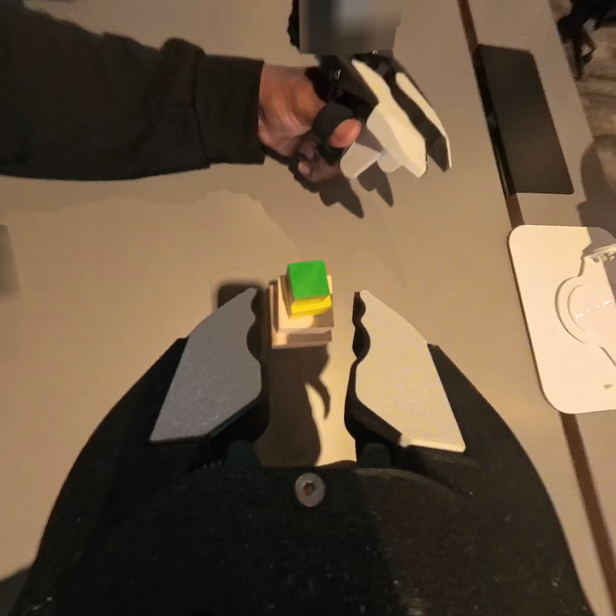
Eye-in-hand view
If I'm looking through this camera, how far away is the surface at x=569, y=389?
~29.0 centimeters
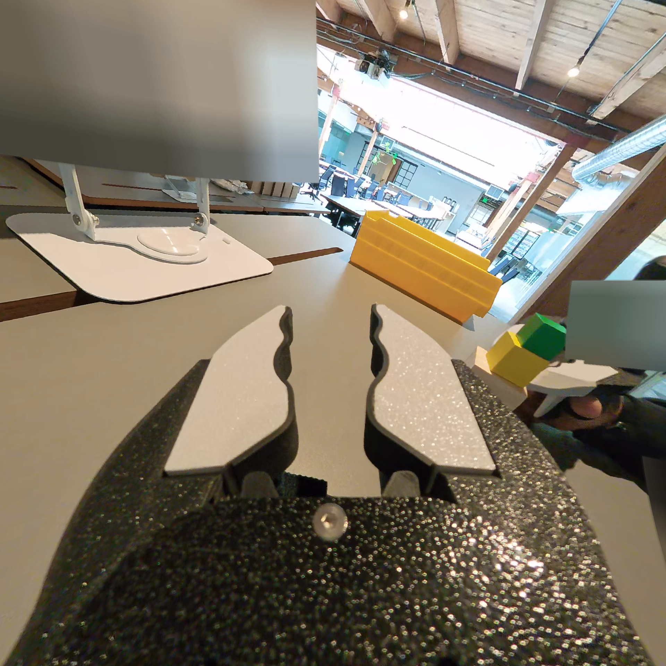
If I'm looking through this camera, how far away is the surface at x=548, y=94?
~442.2 centimeters
